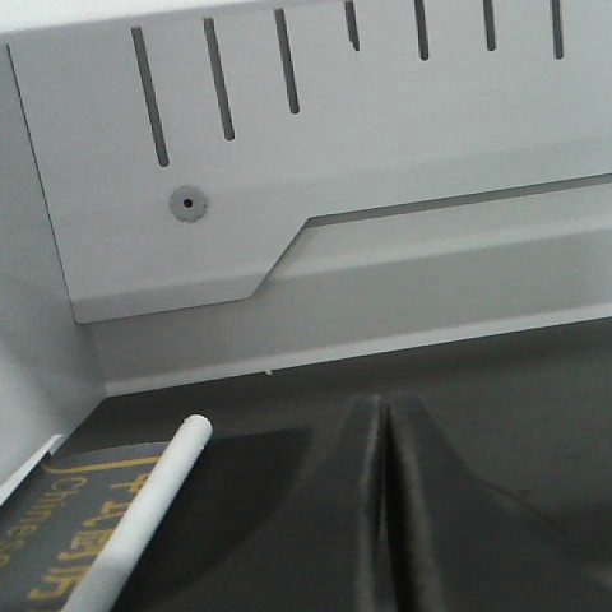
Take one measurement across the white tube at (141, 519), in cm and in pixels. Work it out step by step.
Actual size: about 3.2 cm
Opposite edges: (126, 509), (156, 529)
Size in pixels = sqrt((156 - 126)^2 + (529 - 509)^2) = 36 px
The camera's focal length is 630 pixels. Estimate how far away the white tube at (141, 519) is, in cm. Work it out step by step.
Distance from the camera = focal length * actual size / size in pixels = 630 * 3.2 / 36 = 56.0 cm
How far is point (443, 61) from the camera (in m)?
0.916
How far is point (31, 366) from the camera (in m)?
0.801
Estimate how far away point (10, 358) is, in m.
0.759
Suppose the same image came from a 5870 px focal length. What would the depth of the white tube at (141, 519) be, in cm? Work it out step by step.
Distance from the camera = focal length * actual size / size in pixels = 5870 * 3.2 / 36 = 521.8 cm
